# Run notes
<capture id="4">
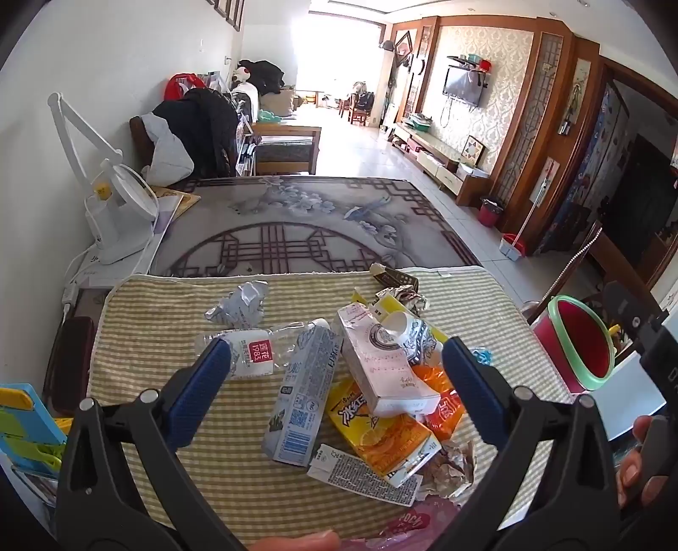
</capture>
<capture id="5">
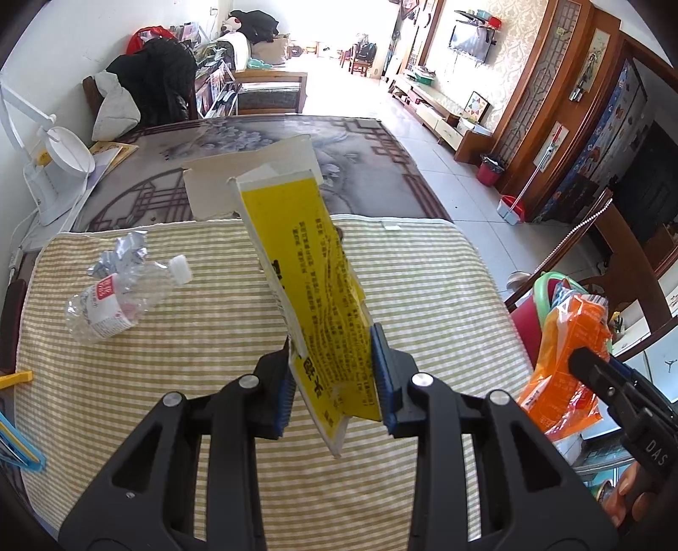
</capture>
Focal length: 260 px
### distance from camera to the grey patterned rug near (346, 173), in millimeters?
About 452 millimeters

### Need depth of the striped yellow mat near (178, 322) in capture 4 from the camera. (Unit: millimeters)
About 324 millimeters

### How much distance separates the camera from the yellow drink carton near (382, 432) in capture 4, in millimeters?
About 191 millimeters

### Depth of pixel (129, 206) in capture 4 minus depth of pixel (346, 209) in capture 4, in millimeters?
About -236 millimeters

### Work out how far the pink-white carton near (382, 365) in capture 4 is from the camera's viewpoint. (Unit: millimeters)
About 227 millimeters

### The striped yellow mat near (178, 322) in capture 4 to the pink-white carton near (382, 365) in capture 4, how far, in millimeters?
About 290 millimeters

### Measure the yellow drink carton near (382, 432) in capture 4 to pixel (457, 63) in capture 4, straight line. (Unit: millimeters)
About 3866 millimeters

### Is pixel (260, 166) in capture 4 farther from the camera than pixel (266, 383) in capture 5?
Yes

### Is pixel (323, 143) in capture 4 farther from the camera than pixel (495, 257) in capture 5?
Yes

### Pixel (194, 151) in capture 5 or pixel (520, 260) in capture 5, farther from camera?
Pixel (520, 260) in capture 5

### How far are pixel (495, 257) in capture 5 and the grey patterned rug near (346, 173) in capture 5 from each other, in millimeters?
About 1501 millimeters

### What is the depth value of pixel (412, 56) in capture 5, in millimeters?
About 2958 millimeters

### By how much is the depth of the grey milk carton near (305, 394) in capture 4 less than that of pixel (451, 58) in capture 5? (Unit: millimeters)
2076 millimeters

